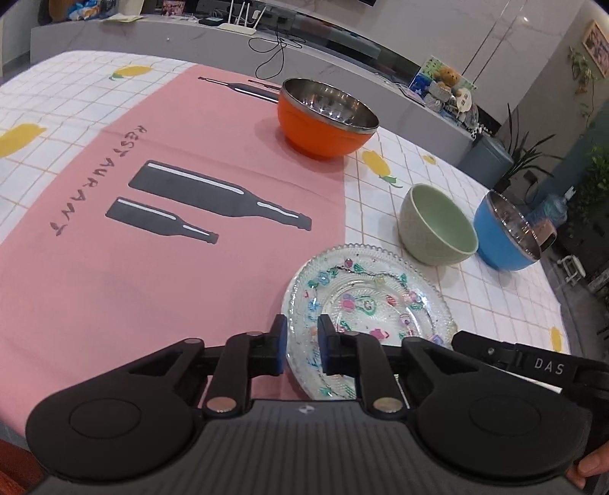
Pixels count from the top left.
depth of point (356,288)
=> about 21.5 centimeters
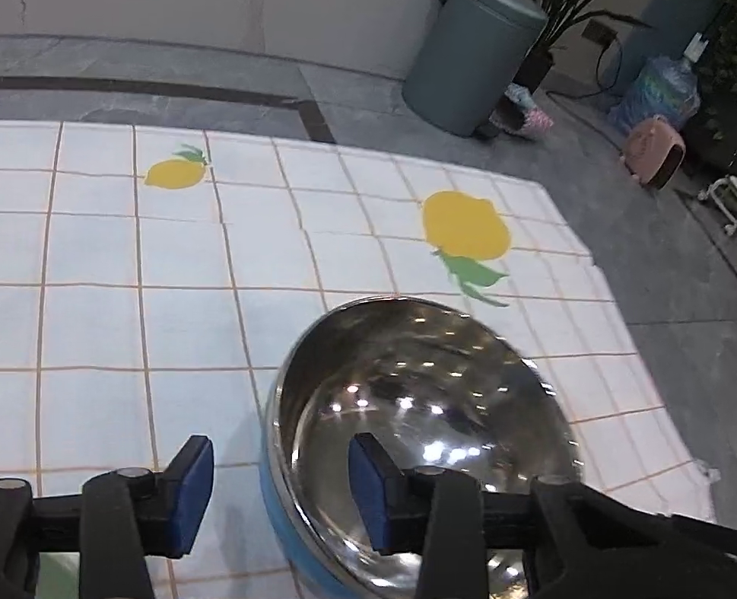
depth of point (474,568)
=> about 7.1 centimeters
